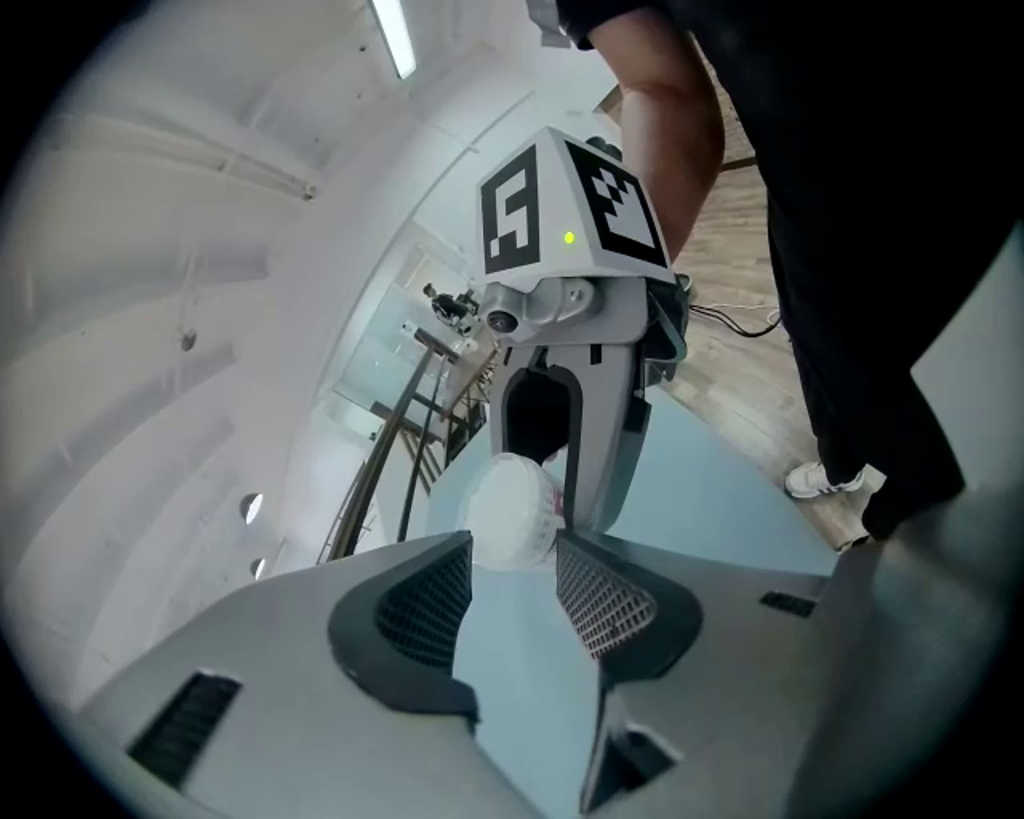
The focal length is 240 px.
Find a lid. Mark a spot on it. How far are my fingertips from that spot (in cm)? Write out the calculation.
Where the fingertips would meet: at (527, 522), depth ≈ 11.0 cm
Lid: at (514, 509), depth ≈ 10.7 cm
Ahead = object depth − fingertip depth = 10.7 − 11.0 = -0.3 cm
Right of the fingertips ≈ -0.7 cm
Down from the fingertips ≈ -0.8 cm
Total distance = √(ahead² + right² + down²) = √((-0.3)² + (-0.7)² + (-0.8)²) = 1.1 cm
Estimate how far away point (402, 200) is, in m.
2.233
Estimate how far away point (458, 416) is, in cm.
208.5
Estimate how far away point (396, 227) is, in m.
2.392
